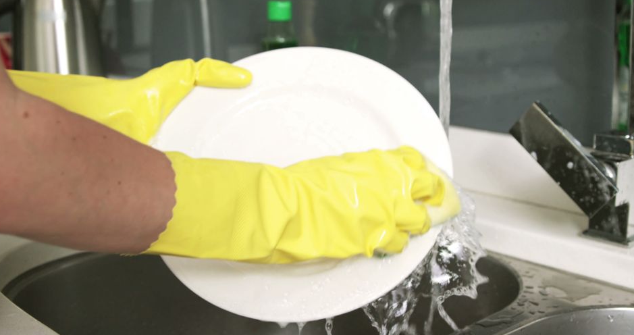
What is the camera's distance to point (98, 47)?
6.00ft

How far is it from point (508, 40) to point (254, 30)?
0.64 meters

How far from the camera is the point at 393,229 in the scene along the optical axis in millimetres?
712

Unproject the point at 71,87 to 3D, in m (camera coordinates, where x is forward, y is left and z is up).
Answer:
(0.89, 0.31, 0.10)

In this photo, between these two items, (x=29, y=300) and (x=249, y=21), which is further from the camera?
(x=249, y=21)

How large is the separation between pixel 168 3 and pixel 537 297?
4.06 ft

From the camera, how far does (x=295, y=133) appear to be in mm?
911

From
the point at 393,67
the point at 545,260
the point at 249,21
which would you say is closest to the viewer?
the point at 545,260

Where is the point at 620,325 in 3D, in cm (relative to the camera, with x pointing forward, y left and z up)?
(88, -38, -20)

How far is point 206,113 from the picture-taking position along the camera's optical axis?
0.91 m

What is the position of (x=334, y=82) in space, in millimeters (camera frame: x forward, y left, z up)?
(904, -23, 109)

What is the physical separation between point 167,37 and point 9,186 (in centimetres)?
138

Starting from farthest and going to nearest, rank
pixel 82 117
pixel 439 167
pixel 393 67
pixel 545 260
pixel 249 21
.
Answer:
1. pixel 249 21
2. pixel 393 67
3. pixel 545 260
4. pixel 439 167
5. pixel 82 117

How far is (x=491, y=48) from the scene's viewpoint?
46.2 inches

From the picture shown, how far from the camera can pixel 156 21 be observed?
1.83 metres

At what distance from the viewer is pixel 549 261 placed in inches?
39.9

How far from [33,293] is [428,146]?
26.6 inches

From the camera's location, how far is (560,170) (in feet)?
3.15

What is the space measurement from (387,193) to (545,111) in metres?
0.37

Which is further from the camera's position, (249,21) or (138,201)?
(249,21)

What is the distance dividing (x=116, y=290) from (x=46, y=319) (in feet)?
0.39

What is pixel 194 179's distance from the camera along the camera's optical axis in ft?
2.05

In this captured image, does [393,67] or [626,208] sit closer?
[626,208]
